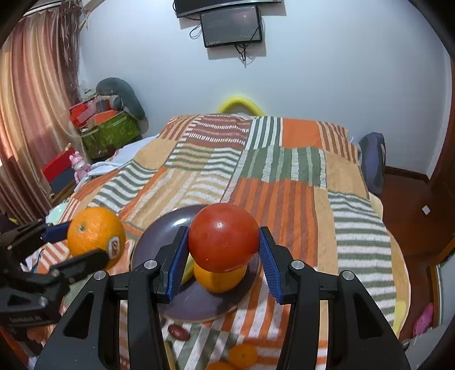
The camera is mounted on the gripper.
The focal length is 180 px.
- gripper opening for the red tomato at pixel column 224, row 237: 4.4 centimeters.
- farther object (the purple plate at pixel column 159, row 236 | the striped bedspread at pixel column 284, row 182): The striped bedspread.
- direct distance the striped bedspread at pixel column 284, row 182–the red tomato at pixel column 224, row 237: 27.7 centimeters.
